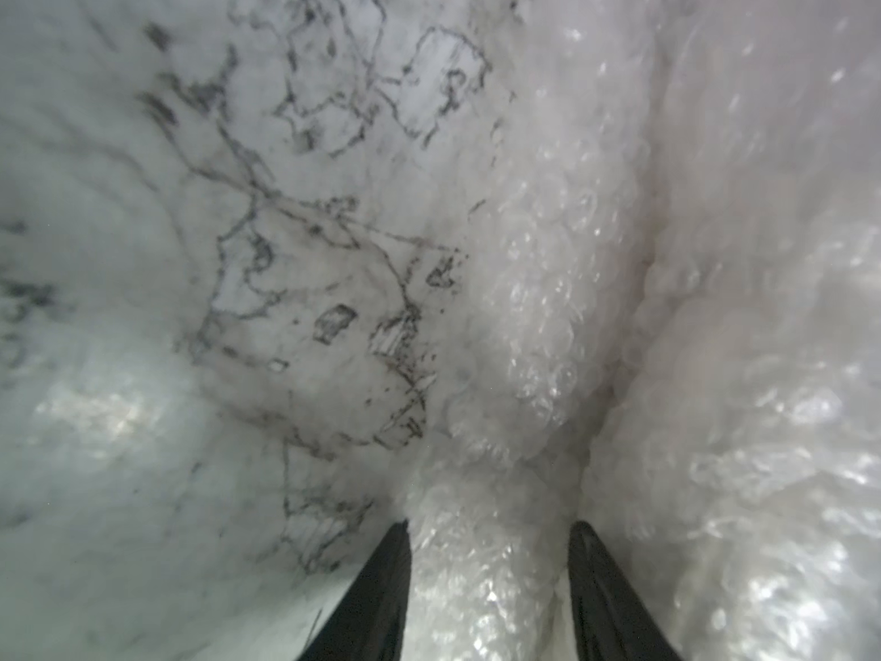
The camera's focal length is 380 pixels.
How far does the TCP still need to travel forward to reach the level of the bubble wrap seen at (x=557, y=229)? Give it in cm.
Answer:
That'd be 3.4 centimetres.
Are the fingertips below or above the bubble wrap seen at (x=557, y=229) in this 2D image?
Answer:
In the 2D image, the fingertips are below the bubble wrap seen at (x=557, y=229).
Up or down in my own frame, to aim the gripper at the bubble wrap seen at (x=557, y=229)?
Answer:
Move the gripper up.
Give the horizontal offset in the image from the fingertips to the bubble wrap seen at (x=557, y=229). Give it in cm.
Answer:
2.1 centimetres right, roughly.
